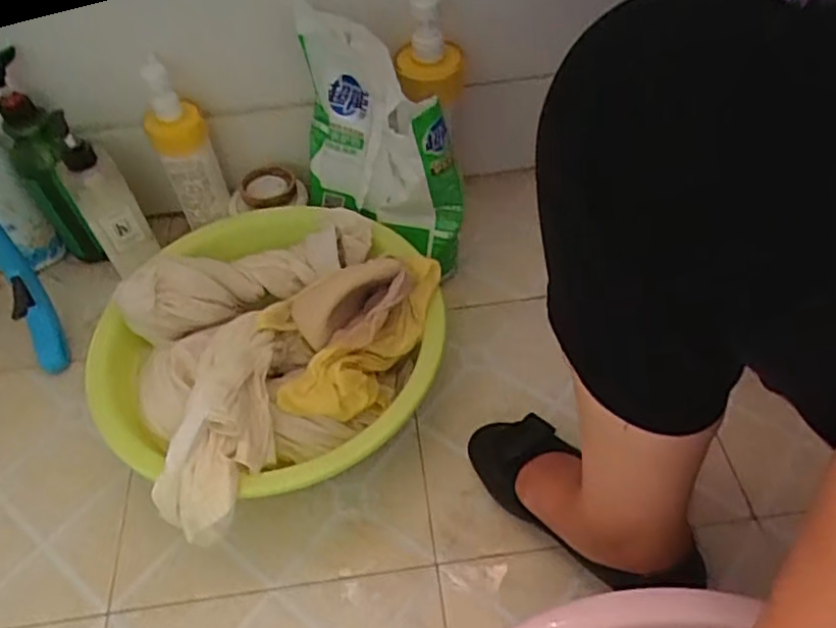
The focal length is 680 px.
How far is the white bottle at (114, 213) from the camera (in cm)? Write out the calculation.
Edges: (67, 133), (145, 262)
Real size: about 18.2 cm
Apparent size = sqrt((145 - 67)^2 + (262 - 133)^2) = 151 px
Depth = focal length * real size / apparent size = 680 * 18.2 / 151 = 82.0 cm
